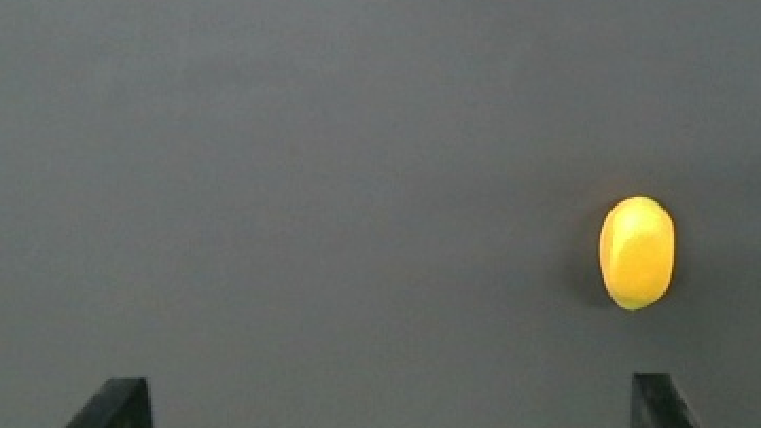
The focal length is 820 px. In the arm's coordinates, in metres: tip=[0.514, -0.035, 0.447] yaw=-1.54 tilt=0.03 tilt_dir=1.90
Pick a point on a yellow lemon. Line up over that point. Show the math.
Yellow lemon: at (634, 255)
Going straight down, the gripper lands at: (443, 79)
Error right in the image ≈ 0.132 m
Error up in the image ≈ -0.117 m
Image right, in the arm's axes = (cos(yaw), sin(yaw)) = (cos(-1.54), sin(-1.54)) = (0.031, -1.000)
Image up, in the arm's axes = (-sin(yaw), cos(yaw)) = (1.000, 0.031)
Move = error right · image right + error up · image up = 0.132 · (0.031, -1.000) + (-0.117) · (1.000, 0.031) = (-0.113, -0.136) m
New position = tip + move = (0.514, -0.035) + (-0.113, -0.136) = (0.401, -0.171) m
Length of the move = √((-0.113)² + (-0.136)²) = 0.177 m
Already lined up (within 0.02 m)? 0.177 ≥ 0.02, so no
